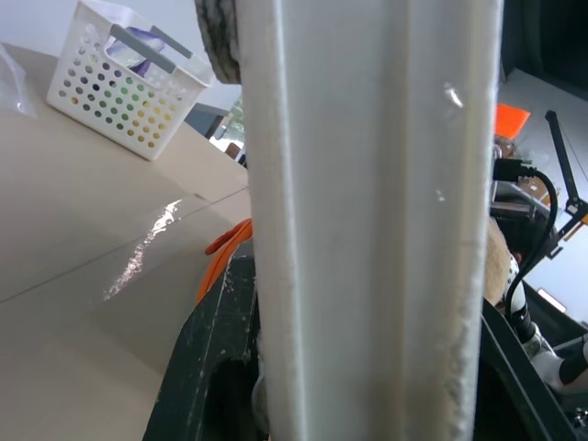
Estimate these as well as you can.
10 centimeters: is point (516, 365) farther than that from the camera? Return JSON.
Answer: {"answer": false}
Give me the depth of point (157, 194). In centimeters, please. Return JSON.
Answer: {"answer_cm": 46.8}
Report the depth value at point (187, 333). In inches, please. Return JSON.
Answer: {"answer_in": 2.5}
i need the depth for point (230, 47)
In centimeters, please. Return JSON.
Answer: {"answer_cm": 6.2}
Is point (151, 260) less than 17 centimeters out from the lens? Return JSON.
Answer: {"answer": false}
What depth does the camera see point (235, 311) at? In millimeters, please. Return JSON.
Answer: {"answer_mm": 65}
